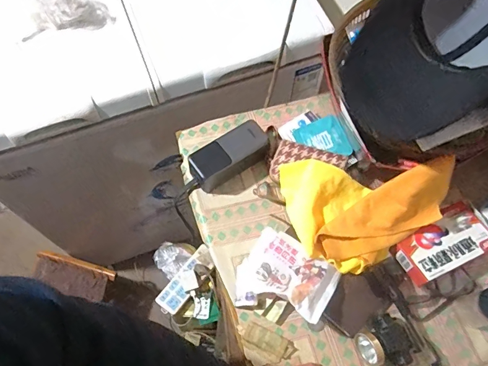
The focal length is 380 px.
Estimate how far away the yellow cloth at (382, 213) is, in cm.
53.1
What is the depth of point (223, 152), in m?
0.59
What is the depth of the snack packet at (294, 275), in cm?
54.8
